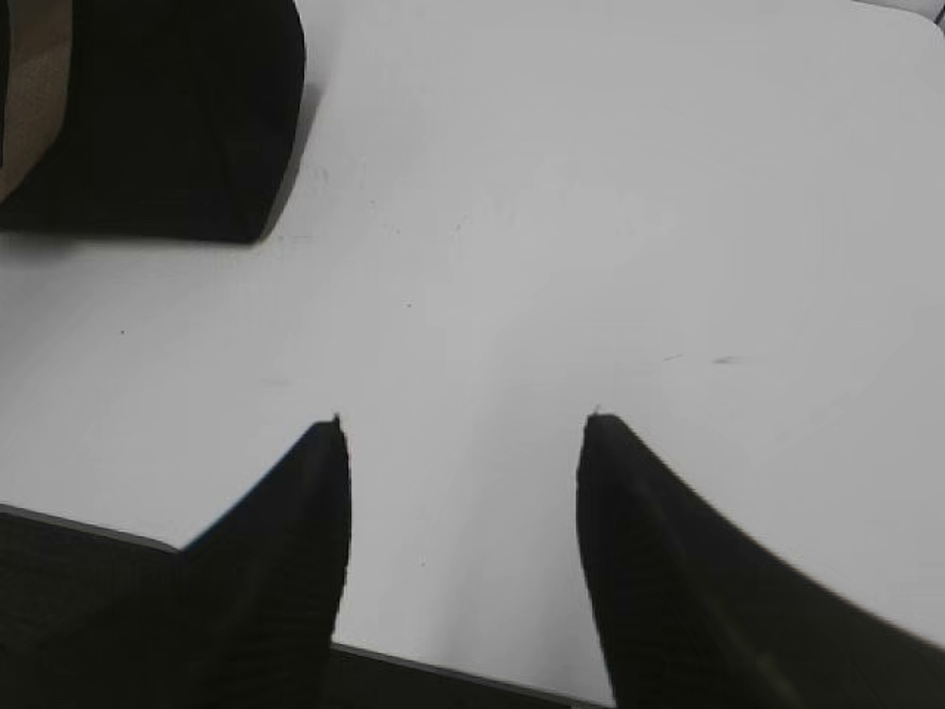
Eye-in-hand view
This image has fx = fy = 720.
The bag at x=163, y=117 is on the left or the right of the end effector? left
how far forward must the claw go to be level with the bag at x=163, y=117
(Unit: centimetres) ~28.4 centimeters
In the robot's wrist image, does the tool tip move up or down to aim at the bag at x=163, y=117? up
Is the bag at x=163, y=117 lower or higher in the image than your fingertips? higher
